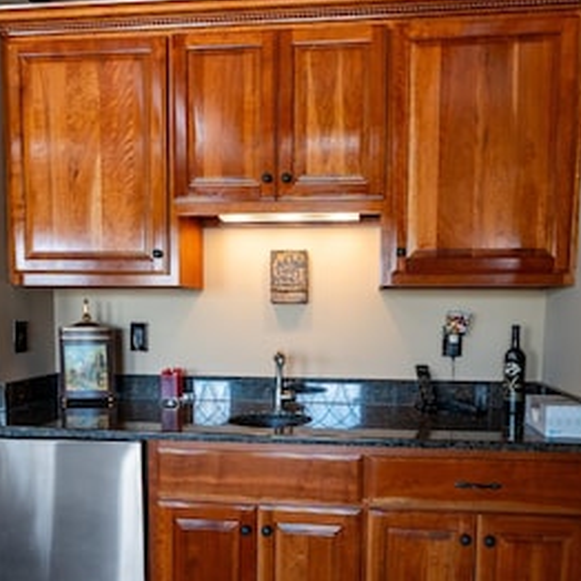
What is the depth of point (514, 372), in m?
2.258
